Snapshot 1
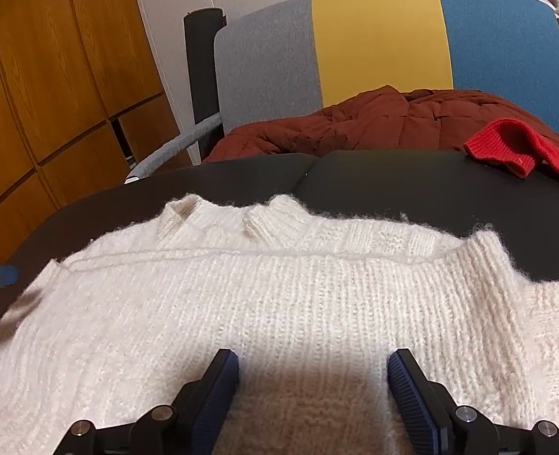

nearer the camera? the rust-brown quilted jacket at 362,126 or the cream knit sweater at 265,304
The cream knit sweater

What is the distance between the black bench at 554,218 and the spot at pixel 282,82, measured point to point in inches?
Approx. 33.4 in

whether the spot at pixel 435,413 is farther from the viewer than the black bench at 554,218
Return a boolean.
False

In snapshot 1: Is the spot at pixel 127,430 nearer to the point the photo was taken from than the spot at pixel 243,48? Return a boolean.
True

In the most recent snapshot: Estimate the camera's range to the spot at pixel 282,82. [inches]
Approx. 33.8 in

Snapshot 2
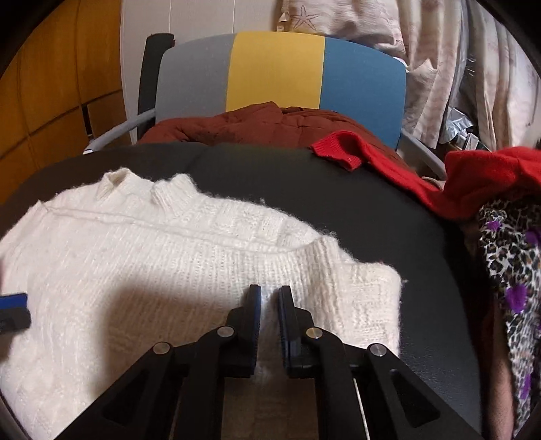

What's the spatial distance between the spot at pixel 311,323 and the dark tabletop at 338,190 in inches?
Approx. 8.1 in

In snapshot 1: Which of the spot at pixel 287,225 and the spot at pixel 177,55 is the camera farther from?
The spot at pixel 177,55

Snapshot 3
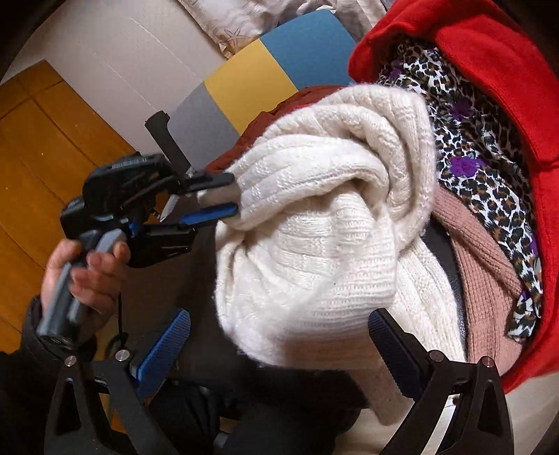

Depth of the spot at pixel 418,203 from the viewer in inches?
Approx. 5.1 in

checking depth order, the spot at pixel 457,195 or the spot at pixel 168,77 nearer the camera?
The spot at pixel 457,195

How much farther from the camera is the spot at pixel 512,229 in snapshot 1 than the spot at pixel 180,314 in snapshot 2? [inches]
3.0 in

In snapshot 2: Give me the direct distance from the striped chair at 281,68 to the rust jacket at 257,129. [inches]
Approx. 16.8 in

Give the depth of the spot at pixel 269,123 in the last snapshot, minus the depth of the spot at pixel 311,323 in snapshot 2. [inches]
22.0 in

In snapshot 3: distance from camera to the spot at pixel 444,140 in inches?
Approx. 6.1 in

